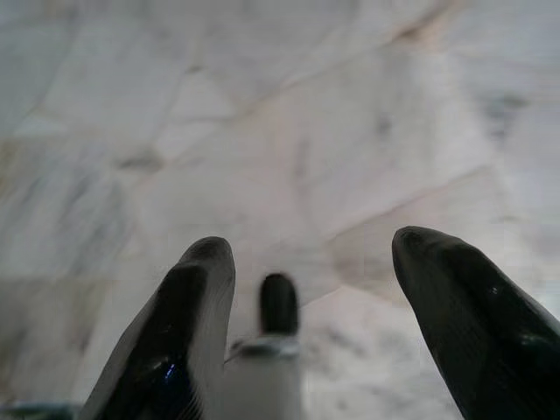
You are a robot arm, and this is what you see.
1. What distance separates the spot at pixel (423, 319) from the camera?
~3.4 in
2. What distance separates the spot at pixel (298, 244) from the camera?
~24.7 in
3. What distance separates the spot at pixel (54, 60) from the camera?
~32.9 in
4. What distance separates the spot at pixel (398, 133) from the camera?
~26.4 in
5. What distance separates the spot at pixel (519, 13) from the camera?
~30.4 in
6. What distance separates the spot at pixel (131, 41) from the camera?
~32.3 in
